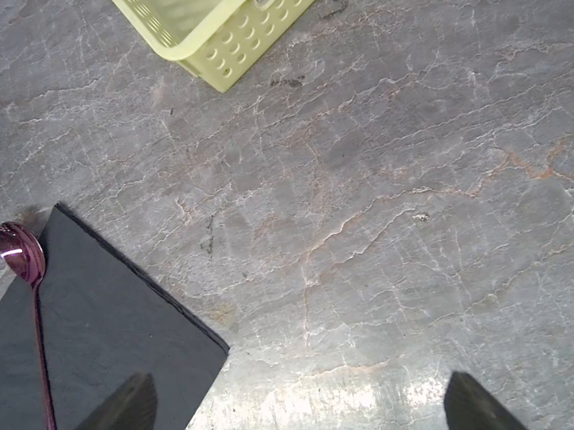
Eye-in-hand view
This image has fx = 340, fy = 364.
Operator: Is the black paper napkin located at (100,325) located left of the jaws in this frame?
Robot: yes
Operator: Which side of the black paper napkin located at (100,325) is the pale yellow-green perforated basket located at (244,39) on in the image, left or right?
Robot: right
Operator: Is the direct distance between the purple spoon located at (40,320) and the gripper's fingertips over 20 cm?
Robot: yes
Operator: If the black paper napkin located at (100,325) were slid to the pale yellow-green perforated basket located at (244,39), which way would it move in the image, down or up?
Robot: up
